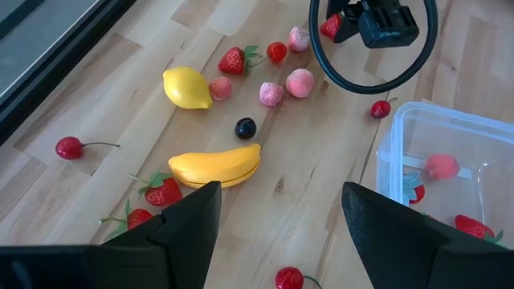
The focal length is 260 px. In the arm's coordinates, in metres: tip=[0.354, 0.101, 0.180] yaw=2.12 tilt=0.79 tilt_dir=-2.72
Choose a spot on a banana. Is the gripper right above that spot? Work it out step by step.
Banana: pixel (229, 167)
Going straight down, the gripper lands at: (249, 235)
Gap right in the image ≈ -0.023 m
Gap up in the image ≈ 0.060 m
Image right, in the arm's axes = (cos(yaw), sin(yaw)) = (cos(2.12), sin(2.12)) = (-0.522, 0.853)
Image up, in the arm's axes = (-sin(yaw), cos(yaw)) = (-0.853, -0.522)
Move = gap right × image right + gap up × image up = -0.023 × (-0.522, 0.853) + 0.060 × (-0.853, -0.522) = (-0.039, -0.051) m
New position = tip + move = (0.354, 0.101) + (-0.039, -0.051) = (0.315, 0.050) m
Distance to move = √((-0.039)² + (-0.051)²) = 0.064 m
Lined up (within 0.02 m)? 0.064 ≥ 0.02, so no
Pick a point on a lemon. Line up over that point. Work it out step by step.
Lemon: pixel (186, 87)
Going straight down, the gripper lands at: (249, 235)
Gap right in the image ≈ -0.072 m
Gap up in the image ≈ 0.143 m
Image right, in the arm's axes = (cos(yaw), sin(yaw)) = (cos(2.12), sin(2.12)) = (-0.522, 0.853)
Image up, in the arm's axes = (-sin(yaw), cos(yaw)) = (-0.853, -0.522)
Move = gap right × image right + gap up × image up = -0.072 × (-0.522, 0.853) + 0.143 × (-0.853, -0.522) = (-0.084, -0.136) m
New position = tip + move = (0.354, 0.101) + (-0.084, -0.136) = (0.270, -0.035) m
Distance to move = √((-0.084)² + (-0.136)²) = 0.160 m
Lined up to begin with (within 0.02 m)? 0.160 ≥ 0.02, so no
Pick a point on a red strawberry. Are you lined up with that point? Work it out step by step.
Red strawberry: pixel (329, 28)
Going straight down, the gripper lands at: (249, 235)
Gap right in the image ≈ 0.102 m
Gap up in the image ≈ 0.264 m
Image right, in the arm's axes = (cos(yaw), sin(yaw)) = (cos(2.12), sin(2.12)) = (-0.522, 0.853)
Image up, in the arm's axes = (-sin(yaw), cos(yaw)) = (-0.853, -0.522)
Move = gap right × image right + gap up × image up = 0.102 × (-0.522, 0.853) + 0.264 × (-0.853, -0.522) = (-0.278, -0.051) m
New position = tip + move = (0.354, 0.101) + (-0.278, -0.051) = (0.076, 0.050) m
Distance to move = √((-0.278)² + (-0.051)²) = 0.283 m
Lined up (within 0.02 m)? 0.283 ≥ 0.02, so no
